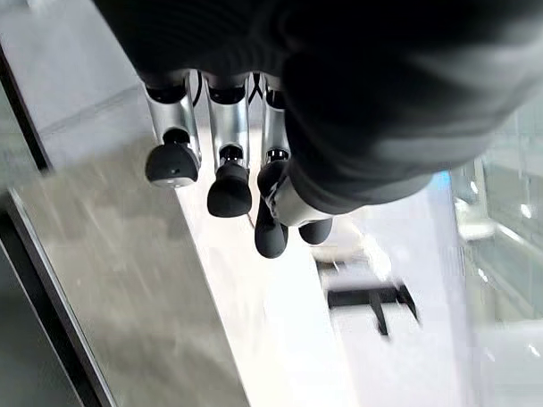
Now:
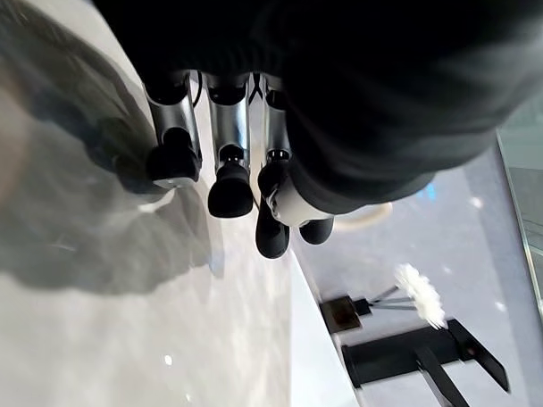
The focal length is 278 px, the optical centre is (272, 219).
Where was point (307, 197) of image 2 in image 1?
on the gripper
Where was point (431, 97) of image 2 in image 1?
on the gripper
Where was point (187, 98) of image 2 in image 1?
on the gripper
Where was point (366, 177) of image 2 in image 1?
on the gripper
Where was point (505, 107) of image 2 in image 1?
on the gripper
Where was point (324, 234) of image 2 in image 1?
on the gripper
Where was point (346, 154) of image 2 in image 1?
on the gripper
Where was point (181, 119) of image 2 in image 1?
on the gripper
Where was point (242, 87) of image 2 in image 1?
on the gripper
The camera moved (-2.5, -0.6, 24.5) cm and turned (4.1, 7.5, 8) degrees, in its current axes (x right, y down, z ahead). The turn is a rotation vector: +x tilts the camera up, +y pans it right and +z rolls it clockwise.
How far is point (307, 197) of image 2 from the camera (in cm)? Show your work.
Same point in image 1: it moves with the camera, so can't triangulate
Depth ≈ 8.5 cm
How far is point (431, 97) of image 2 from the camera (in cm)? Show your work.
Same point in image 1: it moves with the camera, so can't triangulate
Depth ≈ 4.4 cm
